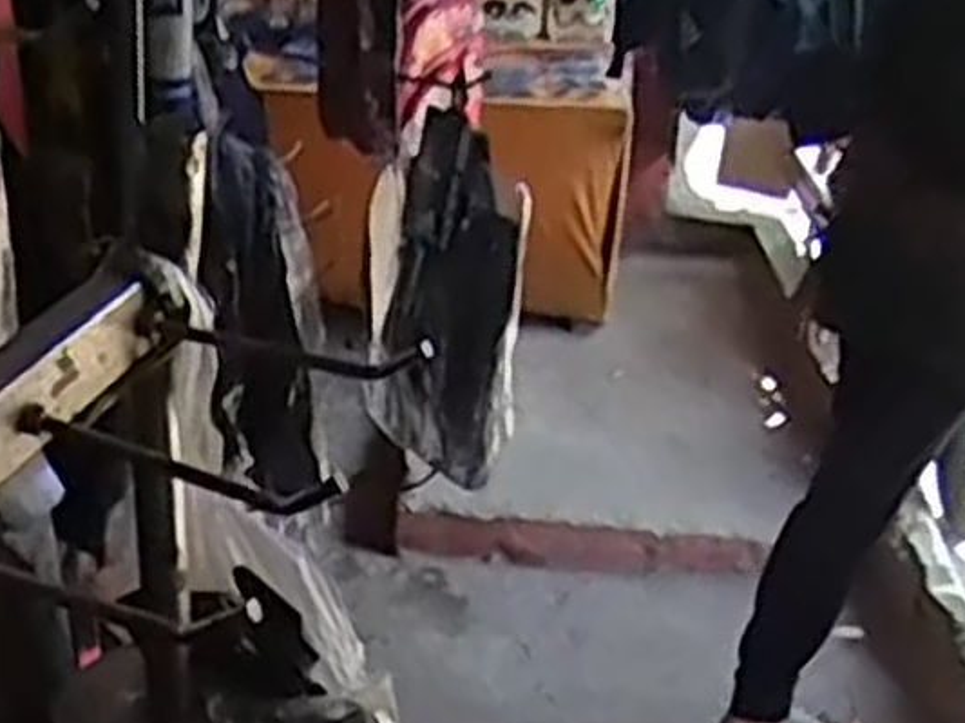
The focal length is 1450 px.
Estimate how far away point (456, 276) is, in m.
0.785
